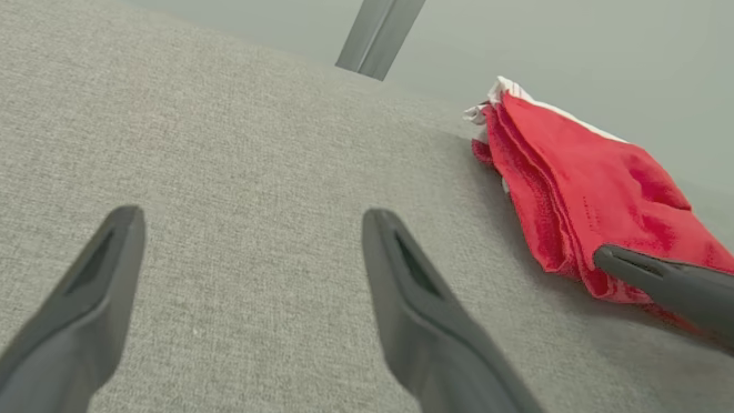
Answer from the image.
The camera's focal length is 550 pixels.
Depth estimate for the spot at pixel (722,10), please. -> Around 31.9 inches.
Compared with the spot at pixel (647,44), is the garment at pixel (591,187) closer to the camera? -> Yep.
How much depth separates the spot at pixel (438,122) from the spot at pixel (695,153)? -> Around 20.7 inches.
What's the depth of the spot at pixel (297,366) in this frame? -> Around 8.0 inches.
